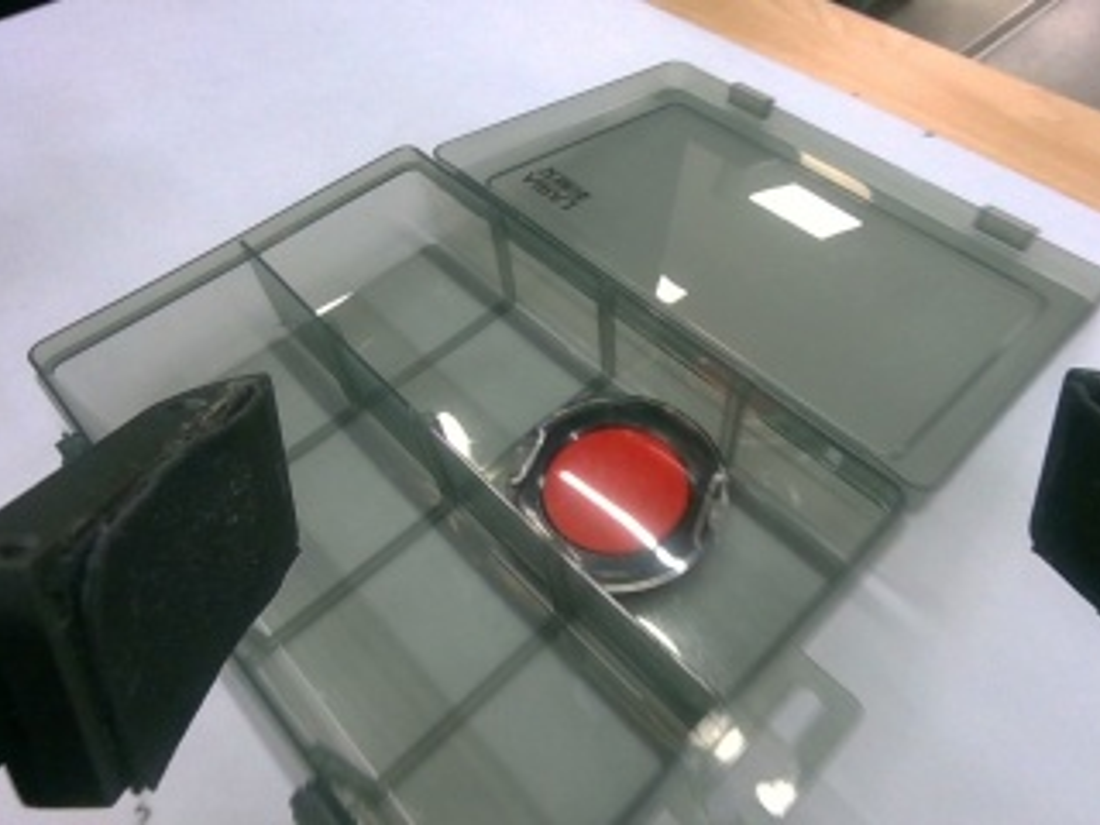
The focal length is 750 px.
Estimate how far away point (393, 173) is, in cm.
25.1
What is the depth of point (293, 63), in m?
0.369
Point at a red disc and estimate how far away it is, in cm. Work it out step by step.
Position in the image: (617, 479)
Endpoints: (544, 489), (689, 489)
Span in pixels = 689 - 544 = 145 px
Physical span: about 4.0 cm
Depth = focal length * physical span / span in pixels = 750 * 4.0 / 145 = 20.7 cm
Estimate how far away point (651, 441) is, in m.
0.218
